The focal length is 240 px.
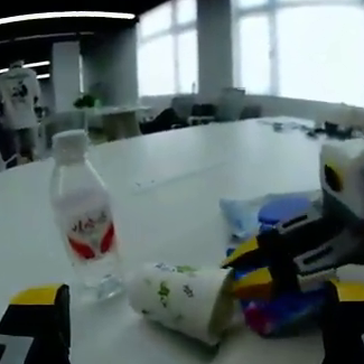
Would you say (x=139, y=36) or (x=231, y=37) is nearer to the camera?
(x=231, y=37)

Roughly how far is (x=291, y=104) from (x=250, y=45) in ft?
3.062

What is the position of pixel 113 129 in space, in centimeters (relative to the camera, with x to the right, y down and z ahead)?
(-107.6, -82.8, 358.8)

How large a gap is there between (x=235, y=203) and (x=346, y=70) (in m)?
2.350

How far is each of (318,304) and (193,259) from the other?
0.168 metres

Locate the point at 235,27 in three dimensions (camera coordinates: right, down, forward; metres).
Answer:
(0.680, -2.015, 2.576)

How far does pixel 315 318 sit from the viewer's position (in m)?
0.184

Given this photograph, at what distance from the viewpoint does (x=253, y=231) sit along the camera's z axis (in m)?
0.323

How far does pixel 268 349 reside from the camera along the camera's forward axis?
163 mm

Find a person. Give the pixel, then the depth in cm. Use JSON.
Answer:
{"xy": [18, 100], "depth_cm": 191.9}

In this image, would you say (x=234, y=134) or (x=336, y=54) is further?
(x=336, y=54)

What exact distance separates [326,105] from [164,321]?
2.573m

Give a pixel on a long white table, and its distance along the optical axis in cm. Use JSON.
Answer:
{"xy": [177, 161], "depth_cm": 70.0}

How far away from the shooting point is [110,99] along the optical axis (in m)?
5.290

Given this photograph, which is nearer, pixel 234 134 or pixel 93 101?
pixel 234 134

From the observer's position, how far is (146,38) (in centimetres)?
393.3

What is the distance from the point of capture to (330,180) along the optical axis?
6.59 inches

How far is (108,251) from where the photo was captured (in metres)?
0.214

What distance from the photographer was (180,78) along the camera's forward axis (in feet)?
11.739
